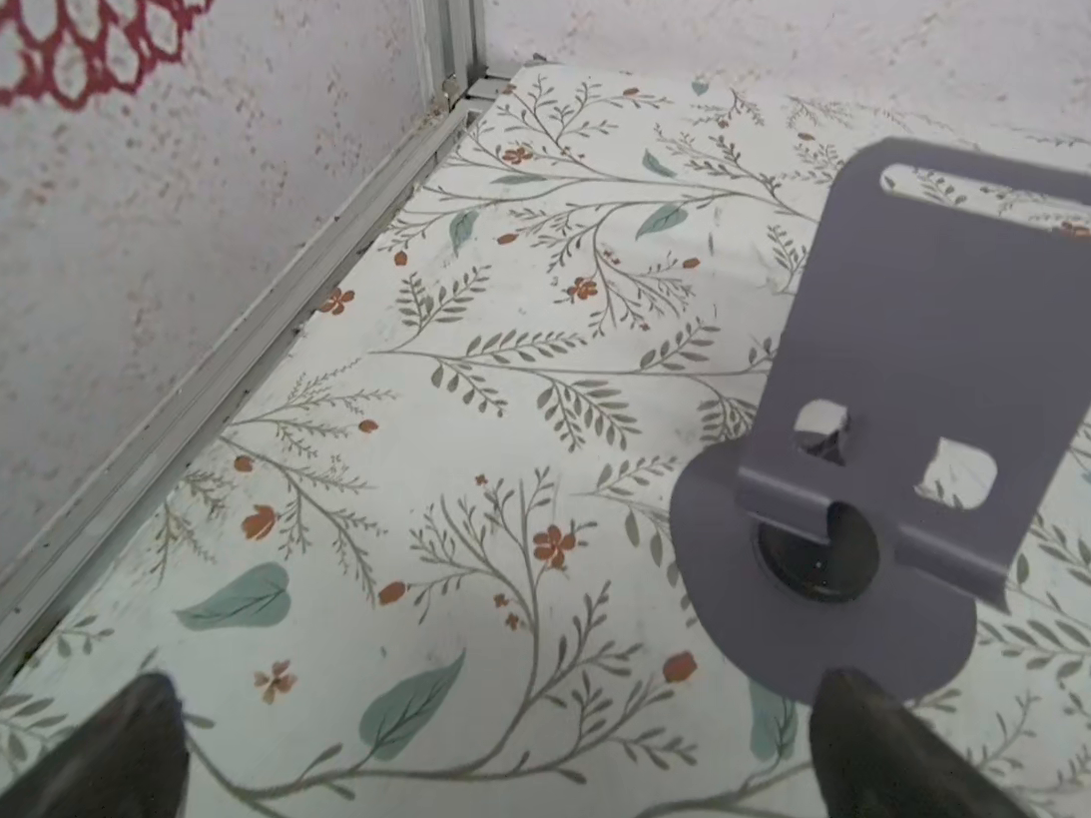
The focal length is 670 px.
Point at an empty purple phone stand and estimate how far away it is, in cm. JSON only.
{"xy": [945, 314], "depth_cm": 13.6}
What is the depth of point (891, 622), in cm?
18.8
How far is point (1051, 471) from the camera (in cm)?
13.6
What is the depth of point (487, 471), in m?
0.23
